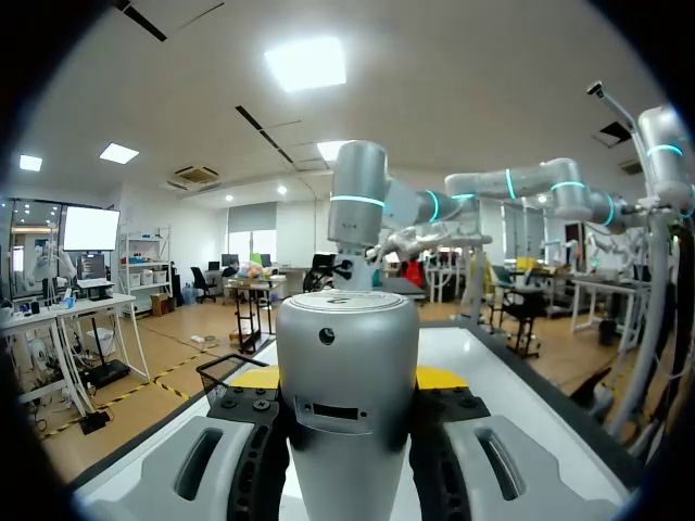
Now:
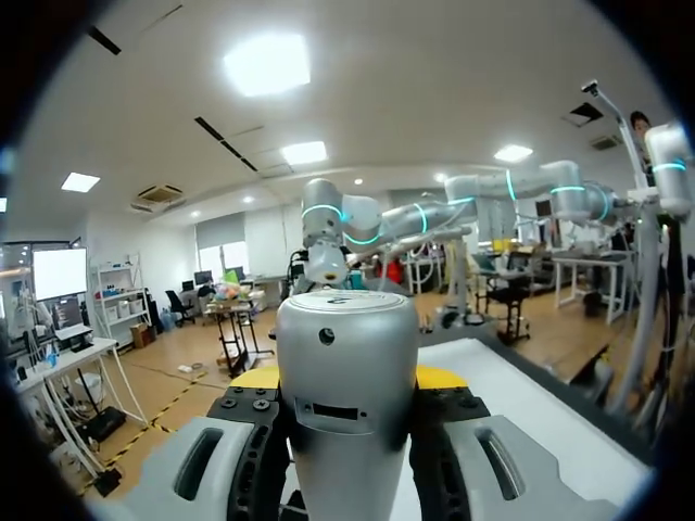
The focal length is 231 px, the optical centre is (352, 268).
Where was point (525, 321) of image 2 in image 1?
[536, 340]
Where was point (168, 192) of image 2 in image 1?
[205, 174]
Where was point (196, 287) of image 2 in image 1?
[221, 267]
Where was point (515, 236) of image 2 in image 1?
[541, 256]
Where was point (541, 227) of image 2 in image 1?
[567, 249]
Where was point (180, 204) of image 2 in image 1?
[216, 186]
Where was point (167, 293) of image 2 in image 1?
[192, 269]
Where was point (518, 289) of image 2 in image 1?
[535, 308]
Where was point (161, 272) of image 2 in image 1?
[189, 249]
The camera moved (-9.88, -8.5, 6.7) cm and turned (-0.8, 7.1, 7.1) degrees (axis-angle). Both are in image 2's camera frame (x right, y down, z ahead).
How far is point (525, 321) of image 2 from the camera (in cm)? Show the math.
Match in image 1: (536, 340)
Lens distortion: too large to triangulate
Depth by eye: about 223.1 cm
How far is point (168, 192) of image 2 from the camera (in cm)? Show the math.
Match in image 1: (205, 174)
Lens distortion: too large to triangulate
Depth by eye: about 286.8 cm
